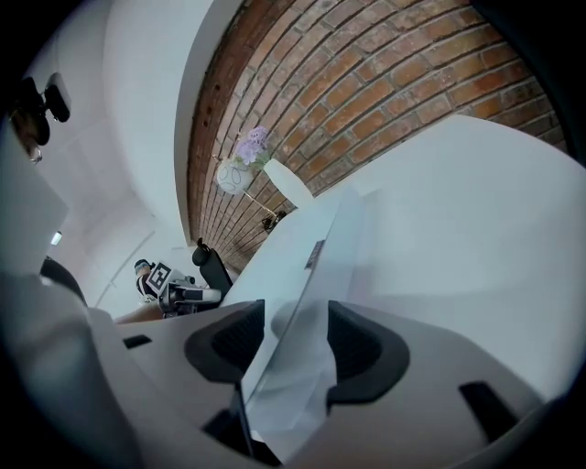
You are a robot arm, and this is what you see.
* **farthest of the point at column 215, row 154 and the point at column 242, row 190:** the point at column 215, row 154
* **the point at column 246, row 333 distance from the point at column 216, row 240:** 181.4 cm
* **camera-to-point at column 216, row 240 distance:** 162.3 cm
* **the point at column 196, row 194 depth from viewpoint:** 102.4 cm
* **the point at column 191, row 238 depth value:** 228.3 cm
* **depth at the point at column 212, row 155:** 63.8 cm
